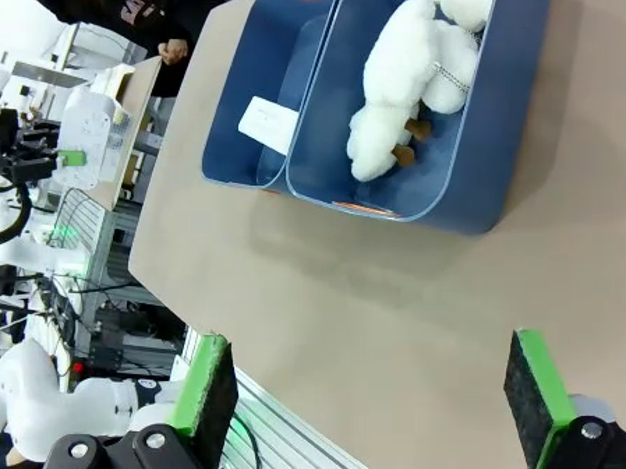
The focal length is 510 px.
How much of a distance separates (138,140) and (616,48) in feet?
5.588

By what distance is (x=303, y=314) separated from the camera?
0.576 meters

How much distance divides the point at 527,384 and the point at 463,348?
0.313 meters

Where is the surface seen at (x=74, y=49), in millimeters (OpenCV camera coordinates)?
(-1843, -1387, 3399)

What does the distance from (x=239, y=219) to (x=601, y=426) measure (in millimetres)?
661

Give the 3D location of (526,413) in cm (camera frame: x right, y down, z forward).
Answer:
(5.2, 4.4, 11.1)

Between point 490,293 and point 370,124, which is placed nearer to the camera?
point 490,293

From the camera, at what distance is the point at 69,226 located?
6.739ft

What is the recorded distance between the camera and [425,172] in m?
0.474

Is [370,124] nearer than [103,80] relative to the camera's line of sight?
Yes

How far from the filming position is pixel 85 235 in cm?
184.5

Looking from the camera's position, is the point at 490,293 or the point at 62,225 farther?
the point at 62,225

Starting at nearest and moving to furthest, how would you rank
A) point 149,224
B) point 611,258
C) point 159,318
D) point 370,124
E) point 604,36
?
point 611,258, point 604,36, point 370,124, point 149,224, point 159,318

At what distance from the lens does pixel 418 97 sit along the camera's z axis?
17.36 inches

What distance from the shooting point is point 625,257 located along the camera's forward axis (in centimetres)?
31.8

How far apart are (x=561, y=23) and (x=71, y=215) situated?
2.110m

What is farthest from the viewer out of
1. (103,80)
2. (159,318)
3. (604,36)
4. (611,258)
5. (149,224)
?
(159,318)

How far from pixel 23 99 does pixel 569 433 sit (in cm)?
407.2

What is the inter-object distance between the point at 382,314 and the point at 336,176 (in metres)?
0.150

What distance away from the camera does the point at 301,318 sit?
57.5 cm

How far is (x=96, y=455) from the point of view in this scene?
91 mm

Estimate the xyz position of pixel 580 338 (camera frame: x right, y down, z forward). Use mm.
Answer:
(196, 78, 332)

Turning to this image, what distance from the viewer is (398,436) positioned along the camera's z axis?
44.0 cm
